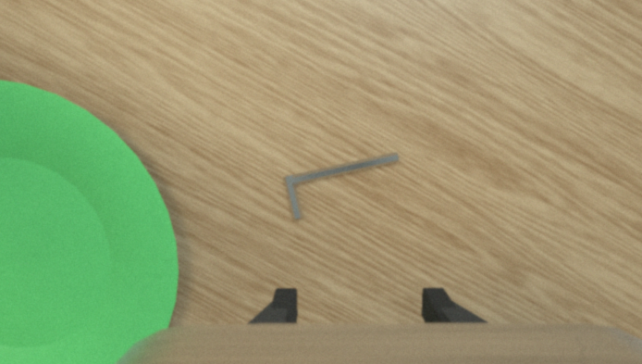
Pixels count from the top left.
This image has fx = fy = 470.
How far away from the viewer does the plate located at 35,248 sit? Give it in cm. about 30.6cm
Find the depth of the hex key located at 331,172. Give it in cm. about 29.4cm
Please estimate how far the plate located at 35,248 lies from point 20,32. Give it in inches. about 5.4in
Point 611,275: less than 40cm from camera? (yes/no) yes
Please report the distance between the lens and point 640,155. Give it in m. about 0.295m
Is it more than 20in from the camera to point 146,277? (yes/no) no
